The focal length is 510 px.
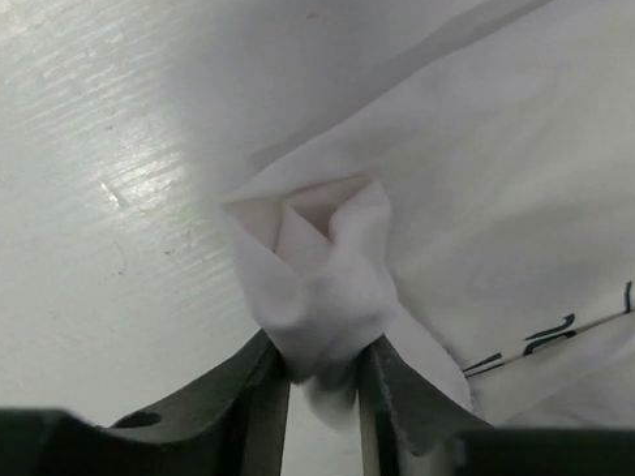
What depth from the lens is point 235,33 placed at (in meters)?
0.120

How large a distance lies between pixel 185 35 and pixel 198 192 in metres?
0.040

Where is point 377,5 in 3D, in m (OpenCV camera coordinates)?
(0.014, -0.054, 0.120)

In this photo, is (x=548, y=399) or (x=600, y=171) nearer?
(x=600, y=171)

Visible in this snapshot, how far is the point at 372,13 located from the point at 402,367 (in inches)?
3.19

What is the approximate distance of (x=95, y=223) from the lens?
0.144 meters

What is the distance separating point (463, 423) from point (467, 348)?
4.82 inches

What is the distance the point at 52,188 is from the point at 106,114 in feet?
0.086

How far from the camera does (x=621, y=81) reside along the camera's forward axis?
13.6cm

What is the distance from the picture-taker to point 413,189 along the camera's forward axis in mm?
147

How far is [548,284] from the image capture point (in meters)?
0.175

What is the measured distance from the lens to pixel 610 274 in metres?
0.176

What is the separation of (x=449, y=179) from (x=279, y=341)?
0.218 ft

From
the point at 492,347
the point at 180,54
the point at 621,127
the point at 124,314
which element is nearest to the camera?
the point at 180,54

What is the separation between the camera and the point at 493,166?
0.475ft

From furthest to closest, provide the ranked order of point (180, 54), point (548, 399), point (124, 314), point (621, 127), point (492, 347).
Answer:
point (548, 399) → point (492, 347) → point (124, 314) → point (621, 127) → point (180, 54)

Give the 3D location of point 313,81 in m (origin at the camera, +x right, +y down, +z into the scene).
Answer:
(-0.001, -0.039, 0.129)

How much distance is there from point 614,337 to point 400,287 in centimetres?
9.8

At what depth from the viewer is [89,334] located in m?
0.167

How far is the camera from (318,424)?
0.213 metres

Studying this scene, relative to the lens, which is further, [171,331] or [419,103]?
[171,331]

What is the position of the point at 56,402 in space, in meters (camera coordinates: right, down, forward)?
(-0.093, 0.059, 0.183)

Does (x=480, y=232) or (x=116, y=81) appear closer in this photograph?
(x=116, y=81)
